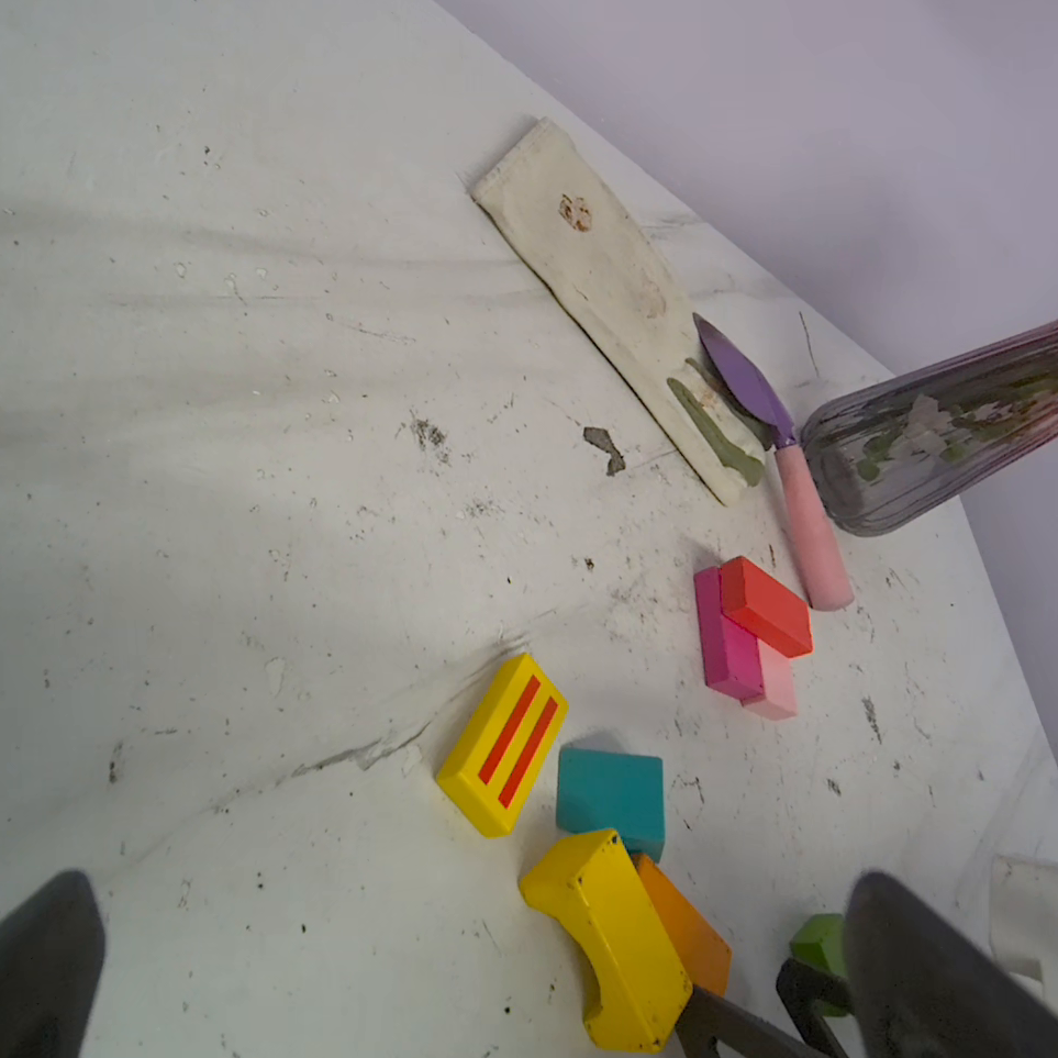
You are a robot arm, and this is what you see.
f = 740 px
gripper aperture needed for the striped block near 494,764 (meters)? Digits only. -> 0.031
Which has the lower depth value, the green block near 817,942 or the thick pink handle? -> green block
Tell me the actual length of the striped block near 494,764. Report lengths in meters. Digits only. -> 0.058
